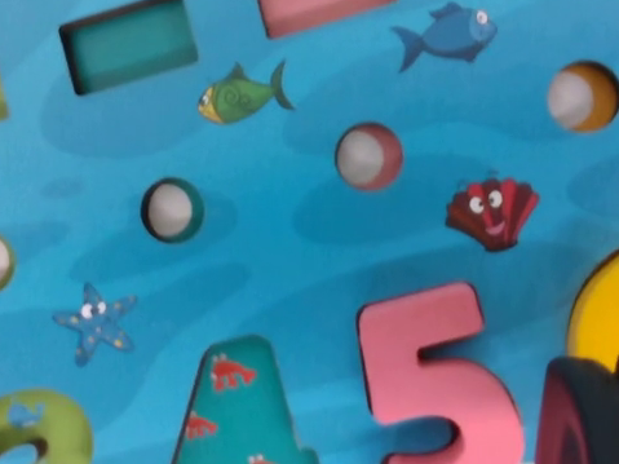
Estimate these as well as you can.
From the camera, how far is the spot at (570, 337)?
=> 14.2 centimeters
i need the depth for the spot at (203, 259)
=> 15.0 centimeters
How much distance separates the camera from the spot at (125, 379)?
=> 15.2 centimeters
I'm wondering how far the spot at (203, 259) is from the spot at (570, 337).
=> 6.9 centimeters
